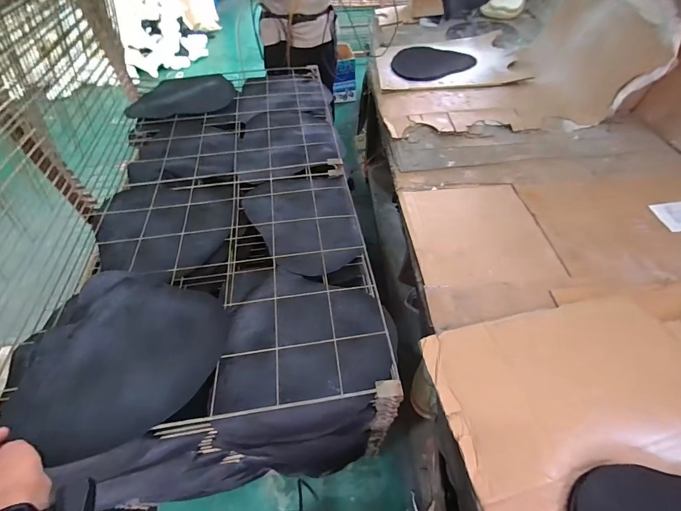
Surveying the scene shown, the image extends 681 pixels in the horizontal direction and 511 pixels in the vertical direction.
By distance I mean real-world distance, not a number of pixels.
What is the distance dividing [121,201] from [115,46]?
70.7cm

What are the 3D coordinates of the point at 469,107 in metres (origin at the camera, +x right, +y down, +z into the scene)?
(0.497, -0.566, 1.238)

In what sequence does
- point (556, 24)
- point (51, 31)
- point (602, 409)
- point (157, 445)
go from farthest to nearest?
point (556, 24) > point (51, 31) > point (602, 409) > point (157, 445)

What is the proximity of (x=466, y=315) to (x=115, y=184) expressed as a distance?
1130 mm

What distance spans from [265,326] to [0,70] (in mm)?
675

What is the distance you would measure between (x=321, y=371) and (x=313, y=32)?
137.8cm

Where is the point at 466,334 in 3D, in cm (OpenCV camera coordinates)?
(26.5, 16.5, 67.8)

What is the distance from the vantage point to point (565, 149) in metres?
1.116

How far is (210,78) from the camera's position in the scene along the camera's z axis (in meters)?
1.183

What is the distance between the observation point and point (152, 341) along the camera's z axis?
54.6 cm

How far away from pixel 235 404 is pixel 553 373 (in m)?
0.576

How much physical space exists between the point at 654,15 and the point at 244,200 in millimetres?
1497

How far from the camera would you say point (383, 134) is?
1.247 m

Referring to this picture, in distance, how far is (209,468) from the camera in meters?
0.786

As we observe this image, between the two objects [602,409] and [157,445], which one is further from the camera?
[602,409]

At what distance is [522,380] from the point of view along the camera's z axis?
0.614 metres

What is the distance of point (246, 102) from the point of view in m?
1.091

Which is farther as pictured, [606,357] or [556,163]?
[556,163]

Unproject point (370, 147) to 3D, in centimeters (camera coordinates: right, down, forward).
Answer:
(18.5, -66.5, 198.0)

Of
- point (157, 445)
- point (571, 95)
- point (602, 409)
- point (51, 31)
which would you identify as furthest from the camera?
point (571, 95)

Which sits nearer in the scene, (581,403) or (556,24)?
(581,403)

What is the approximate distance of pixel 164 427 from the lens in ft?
1.590

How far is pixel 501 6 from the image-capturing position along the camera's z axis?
1720mm
